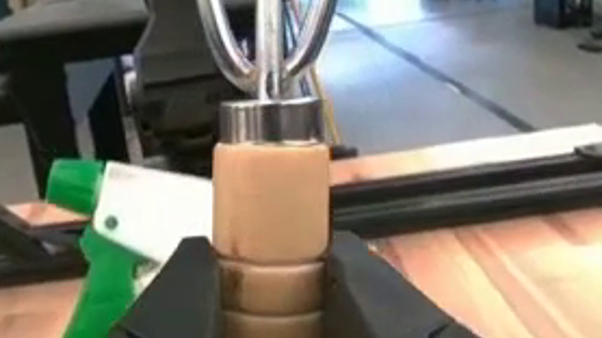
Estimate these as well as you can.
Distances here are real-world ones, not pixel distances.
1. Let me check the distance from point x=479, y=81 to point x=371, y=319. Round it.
155 inches
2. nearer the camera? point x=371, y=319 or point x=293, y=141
point x=371, y=319
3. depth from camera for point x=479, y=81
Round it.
153 inches
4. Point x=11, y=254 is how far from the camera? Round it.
20 inches
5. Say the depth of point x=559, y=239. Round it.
21 inches
